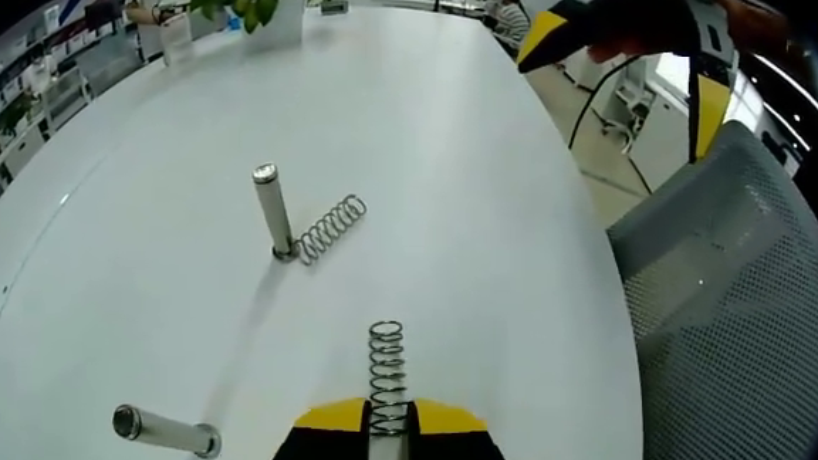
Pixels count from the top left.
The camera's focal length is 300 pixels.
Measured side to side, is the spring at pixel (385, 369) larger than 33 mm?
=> No
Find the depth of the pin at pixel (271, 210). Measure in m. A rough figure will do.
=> ~0.13 m
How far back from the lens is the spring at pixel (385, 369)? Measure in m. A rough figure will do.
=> ~0.13 m
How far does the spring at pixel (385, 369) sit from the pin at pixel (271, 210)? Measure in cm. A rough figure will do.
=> ~9 cm
